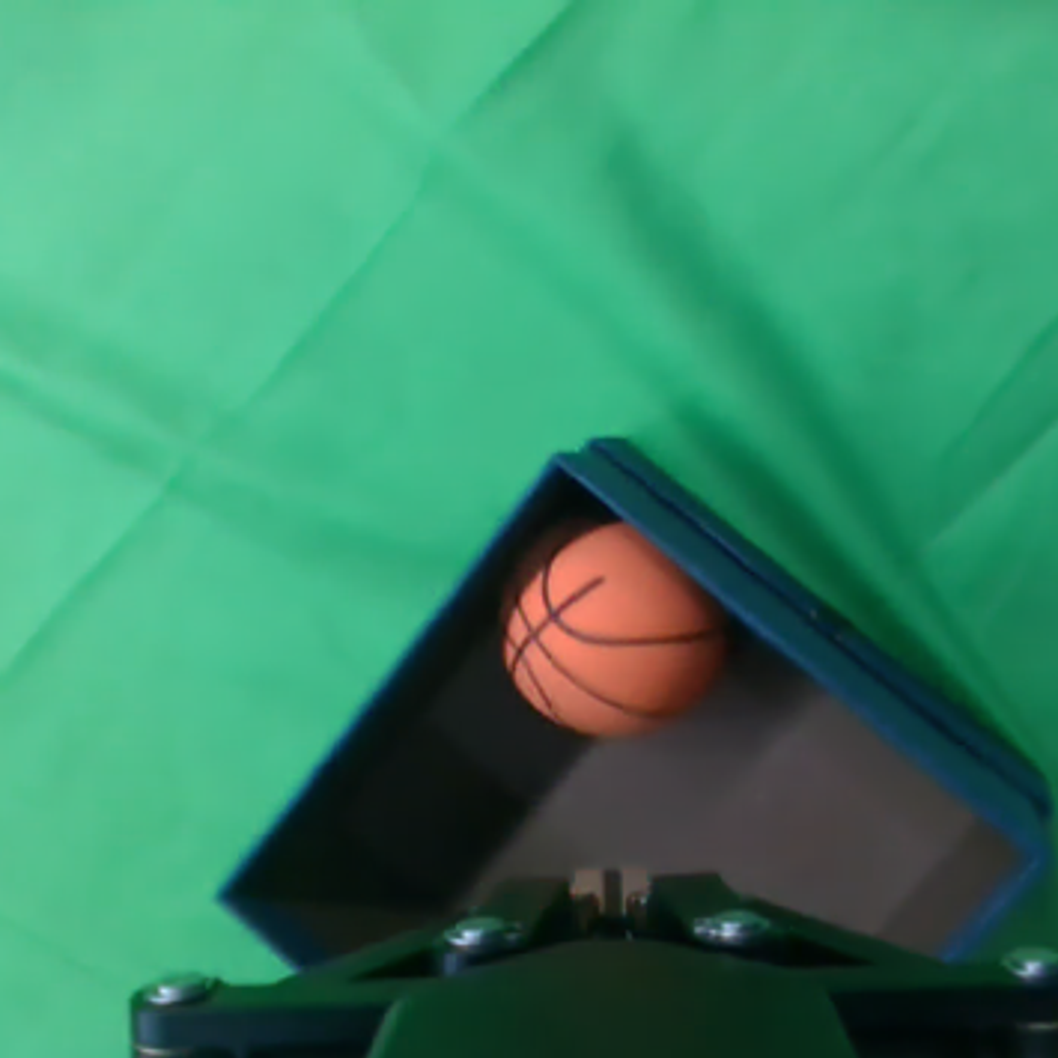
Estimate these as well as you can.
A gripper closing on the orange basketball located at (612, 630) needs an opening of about 51 mm.
